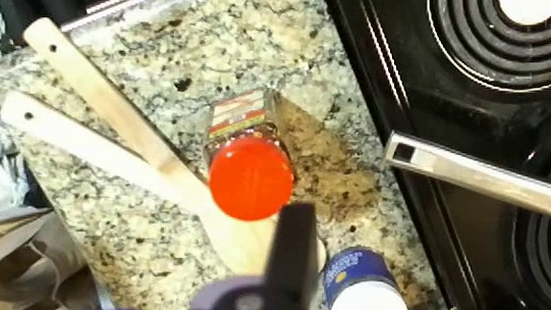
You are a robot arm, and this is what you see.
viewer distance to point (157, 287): 69.2 centimetres
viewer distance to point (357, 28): 56.5 centimetres
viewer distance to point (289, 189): 50.8 centimetres
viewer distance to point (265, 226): 65.7 centimetres
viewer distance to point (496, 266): 63.2 centimetres
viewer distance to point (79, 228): 67.2 centimetres
